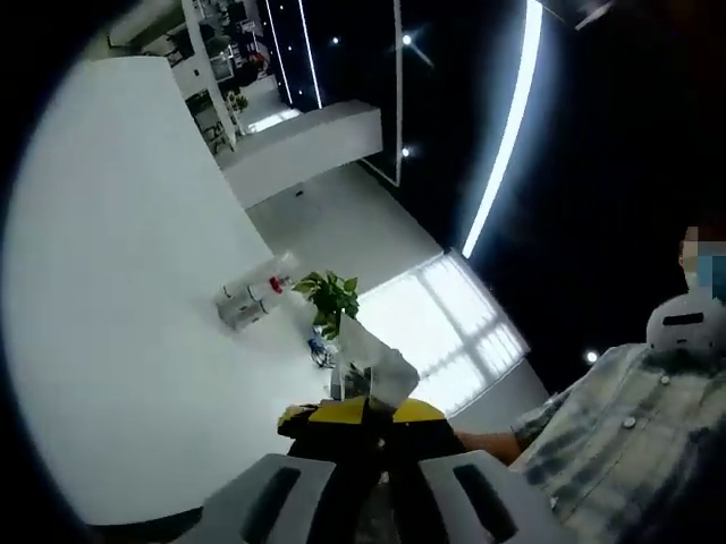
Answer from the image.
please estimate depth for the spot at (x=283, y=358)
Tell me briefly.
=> Roughly 64 centimetres.
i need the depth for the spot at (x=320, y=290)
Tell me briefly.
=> 121 centimetres or so.
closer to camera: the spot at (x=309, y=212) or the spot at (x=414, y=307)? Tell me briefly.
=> Pretty sure it's the spot at (x=414, y=307).
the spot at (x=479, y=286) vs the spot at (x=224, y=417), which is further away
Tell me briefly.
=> My answer is the spot at (x=479, y=286).
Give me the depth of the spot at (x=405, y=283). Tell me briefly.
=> 296 centimetres.
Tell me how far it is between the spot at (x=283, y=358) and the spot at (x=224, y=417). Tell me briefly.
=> Just about 40 centimetres.
